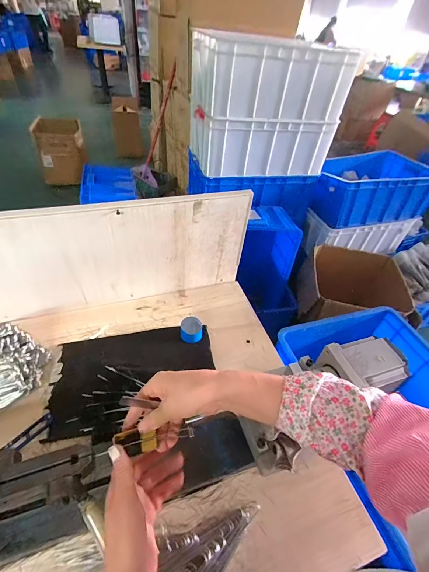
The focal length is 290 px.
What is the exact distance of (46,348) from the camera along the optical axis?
0.608m

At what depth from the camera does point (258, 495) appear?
18.24 inches

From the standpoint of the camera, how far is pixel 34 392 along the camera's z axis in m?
0.543

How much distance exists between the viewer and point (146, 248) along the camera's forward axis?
0.636 m

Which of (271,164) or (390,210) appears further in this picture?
(390,210)

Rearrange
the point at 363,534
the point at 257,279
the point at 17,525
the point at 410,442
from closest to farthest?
the point at 410,442 → the point at 17,525 → the point at 363,534 → the point at 257,279

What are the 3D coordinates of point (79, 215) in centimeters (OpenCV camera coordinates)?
(-24.7, -12.9, 52.3)

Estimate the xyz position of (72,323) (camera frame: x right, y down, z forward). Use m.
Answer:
(-0.332, 0.088, 0.669)

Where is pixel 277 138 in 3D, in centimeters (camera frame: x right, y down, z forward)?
(27.1, -63.1, 123.2)

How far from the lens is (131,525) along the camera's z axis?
11.23 inches

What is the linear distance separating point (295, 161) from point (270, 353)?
1039 millimetres

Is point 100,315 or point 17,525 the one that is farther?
point 100,315

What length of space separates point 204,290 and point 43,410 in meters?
0.442

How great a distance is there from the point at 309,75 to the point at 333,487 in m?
1.298

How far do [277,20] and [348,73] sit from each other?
2.134ft

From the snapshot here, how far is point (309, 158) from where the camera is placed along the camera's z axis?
4.449 feet

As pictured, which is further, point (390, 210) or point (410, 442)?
point (390, 210)

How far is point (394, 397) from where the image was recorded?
1.076 ft

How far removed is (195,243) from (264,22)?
152.0 cm

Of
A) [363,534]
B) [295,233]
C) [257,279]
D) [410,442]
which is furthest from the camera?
[257,279]

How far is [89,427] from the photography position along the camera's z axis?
1.594ft

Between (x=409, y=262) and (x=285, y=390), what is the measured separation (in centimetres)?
163.3

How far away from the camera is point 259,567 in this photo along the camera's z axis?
40.4 cm
